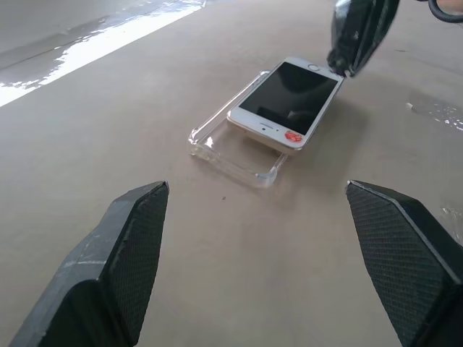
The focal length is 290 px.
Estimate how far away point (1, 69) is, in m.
0.21
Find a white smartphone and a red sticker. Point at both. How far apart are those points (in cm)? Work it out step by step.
White smartphone: pixel (280, 113), depth ≈ 19.5 cm
Red sticker: pixel (290, 135), depth ≈ 18.0 cm
Difference in the image plane ≈ 1.7 cm
Depth difference = 19.5 - 18.0 = 1.5 cm
Distance = sqrt(difference in the image plane^2 + depth difference^2) = sqrt(1.7^2 + 1.5^2) = 2.3 cm
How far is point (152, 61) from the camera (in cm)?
24.7
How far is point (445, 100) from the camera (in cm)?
26.7
